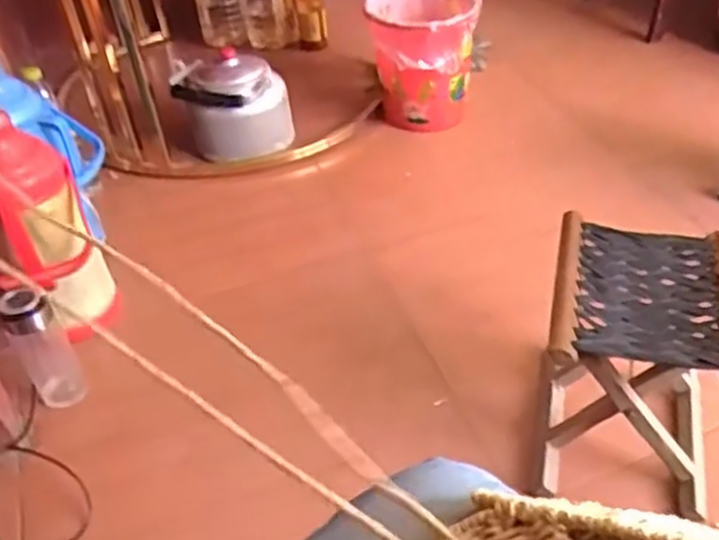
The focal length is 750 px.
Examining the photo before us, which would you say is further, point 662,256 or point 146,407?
point 146,407

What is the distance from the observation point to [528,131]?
62.58 inches

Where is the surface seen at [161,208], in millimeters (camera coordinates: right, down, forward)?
(-385, -121, 1541)

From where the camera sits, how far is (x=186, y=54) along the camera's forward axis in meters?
1.91

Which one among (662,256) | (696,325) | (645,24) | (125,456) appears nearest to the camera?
(696,325)

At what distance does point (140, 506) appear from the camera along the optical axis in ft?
3.26

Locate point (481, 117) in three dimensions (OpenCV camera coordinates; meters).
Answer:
(0.269, -0.335, 1.624)

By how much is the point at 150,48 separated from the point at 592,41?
1.16 metres

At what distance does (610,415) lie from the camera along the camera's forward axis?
93.7 cm

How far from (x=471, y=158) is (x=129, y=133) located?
2.399 feet

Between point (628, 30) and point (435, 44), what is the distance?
76.9cm

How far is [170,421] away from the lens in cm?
107.3

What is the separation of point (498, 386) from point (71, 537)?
0.59 meters

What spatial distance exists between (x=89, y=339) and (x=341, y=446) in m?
0.88

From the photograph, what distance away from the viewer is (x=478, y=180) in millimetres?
1487

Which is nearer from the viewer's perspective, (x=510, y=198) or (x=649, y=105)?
(x=510, y=198)

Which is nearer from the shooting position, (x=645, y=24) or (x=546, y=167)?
(x=546, y=167)

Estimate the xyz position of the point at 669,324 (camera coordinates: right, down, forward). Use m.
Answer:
(0.368, 0.064, 0.853)

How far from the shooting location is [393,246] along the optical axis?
1.39m

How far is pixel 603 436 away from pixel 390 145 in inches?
33.74

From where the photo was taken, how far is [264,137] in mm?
1610

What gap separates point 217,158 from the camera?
5.452ft

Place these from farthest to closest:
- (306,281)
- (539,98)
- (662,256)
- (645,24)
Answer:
(645,24)
(539,98)
(306,281)
(662,256)
